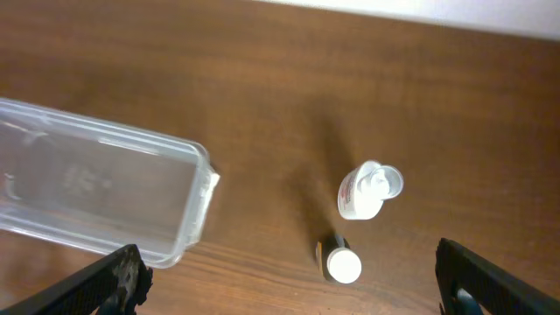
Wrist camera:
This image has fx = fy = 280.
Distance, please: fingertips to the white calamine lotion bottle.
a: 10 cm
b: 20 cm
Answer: b
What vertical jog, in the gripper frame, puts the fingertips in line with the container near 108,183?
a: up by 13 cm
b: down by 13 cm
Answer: b
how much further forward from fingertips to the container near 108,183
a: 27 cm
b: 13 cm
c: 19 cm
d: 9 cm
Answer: a
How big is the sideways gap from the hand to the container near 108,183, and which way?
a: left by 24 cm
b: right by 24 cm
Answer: a
